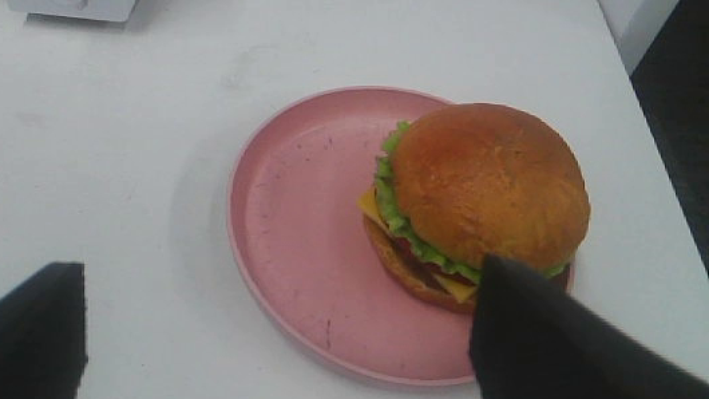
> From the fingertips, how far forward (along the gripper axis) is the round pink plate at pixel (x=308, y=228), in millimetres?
265
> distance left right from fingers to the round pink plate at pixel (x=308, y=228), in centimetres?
2.2 to the right
